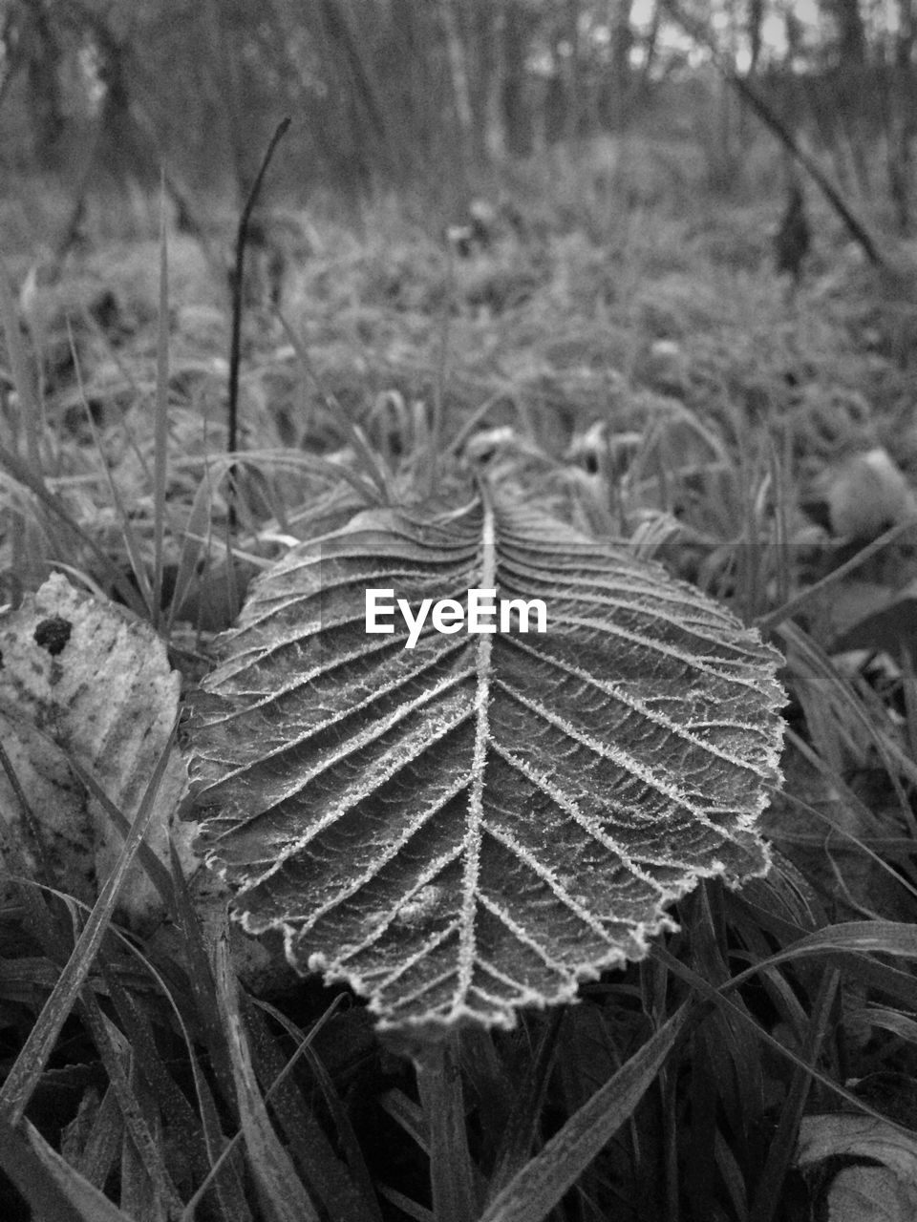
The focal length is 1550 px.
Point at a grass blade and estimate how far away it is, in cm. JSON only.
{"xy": [159, 404], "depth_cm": 26.2}
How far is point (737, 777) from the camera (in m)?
0.204
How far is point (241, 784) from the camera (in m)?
0.204
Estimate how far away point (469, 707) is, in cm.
21.8
